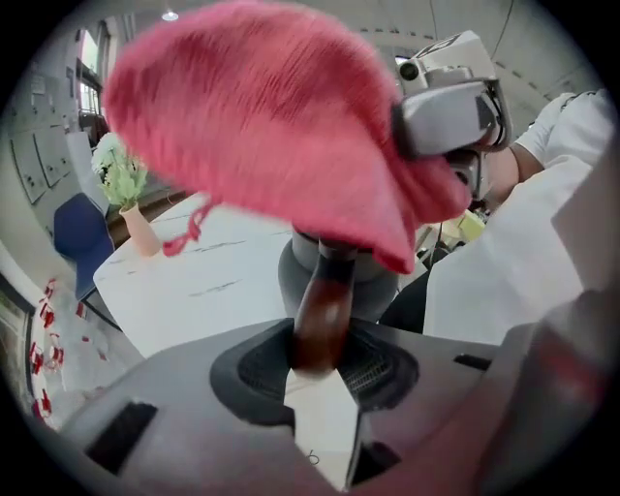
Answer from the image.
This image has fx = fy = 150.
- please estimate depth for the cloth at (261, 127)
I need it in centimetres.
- About 7.4 centimetres.
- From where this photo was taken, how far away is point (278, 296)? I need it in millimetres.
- About 280 millimetres.
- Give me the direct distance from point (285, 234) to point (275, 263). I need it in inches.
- About 4.3 inches.
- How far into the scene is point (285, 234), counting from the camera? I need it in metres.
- About 0.416 metres.
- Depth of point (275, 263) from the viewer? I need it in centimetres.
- About 33.6 centimetres.
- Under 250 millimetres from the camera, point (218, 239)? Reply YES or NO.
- NO.
